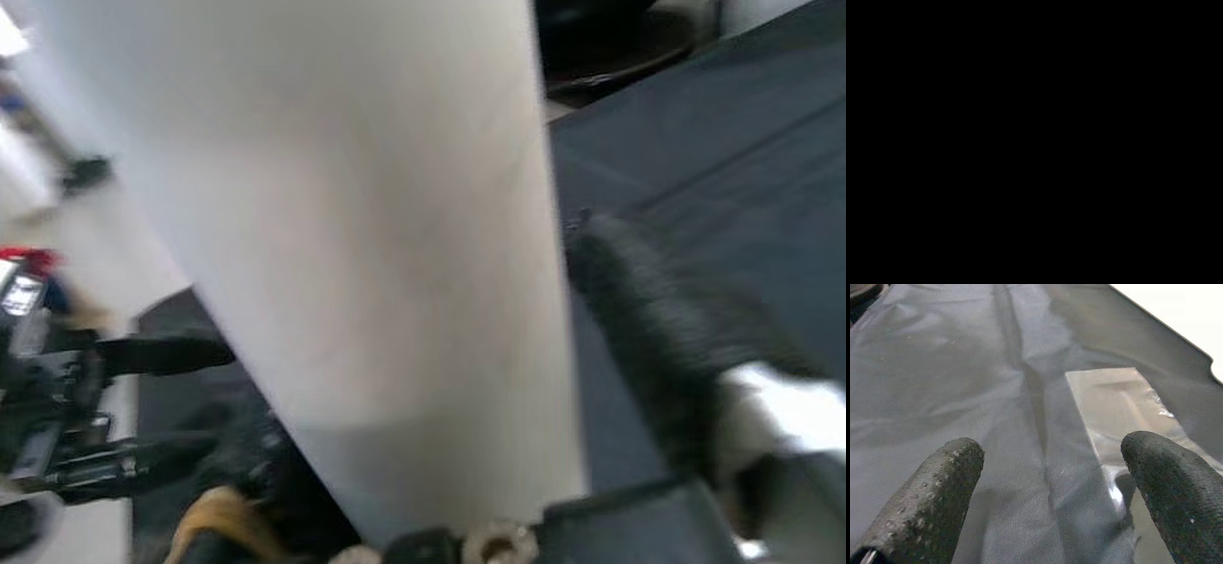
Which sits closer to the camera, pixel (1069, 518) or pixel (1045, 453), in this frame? Pixel (1069, 518) is nearer.
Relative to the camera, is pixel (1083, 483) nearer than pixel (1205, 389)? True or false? true
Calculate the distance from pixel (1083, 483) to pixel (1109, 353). Best guess: 5.5 inches.
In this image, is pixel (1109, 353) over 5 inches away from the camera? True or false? true
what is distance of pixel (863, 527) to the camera Maybe 4.6 inches.
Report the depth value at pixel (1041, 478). Its depth is about 5.2 inches.
